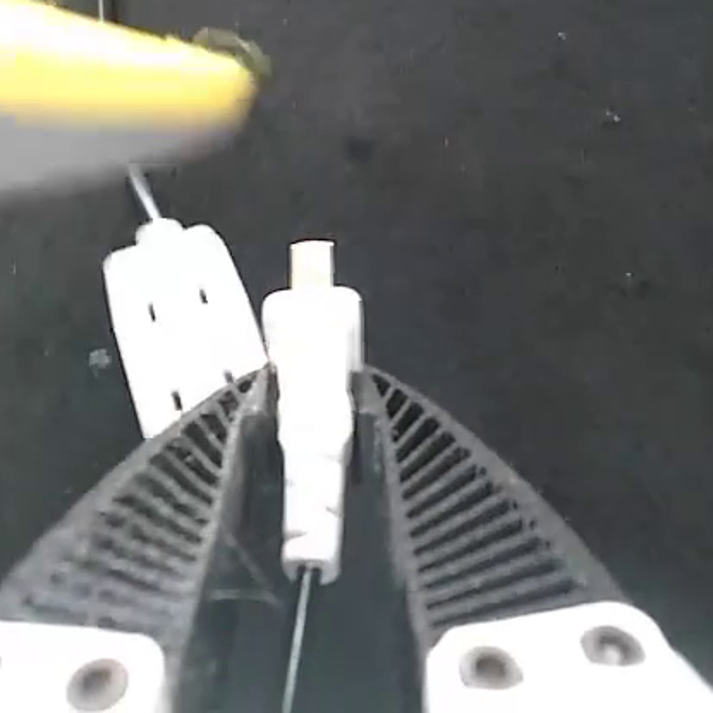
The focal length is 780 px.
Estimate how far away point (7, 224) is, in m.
0.20
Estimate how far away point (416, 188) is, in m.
0.20
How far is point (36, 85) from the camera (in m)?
0.10
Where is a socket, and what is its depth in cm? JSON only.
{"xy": [181, 320], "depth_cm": 17.6}
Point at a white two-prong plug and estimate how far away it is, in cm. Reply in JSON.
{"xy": [313, 406], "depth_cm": 11.8}
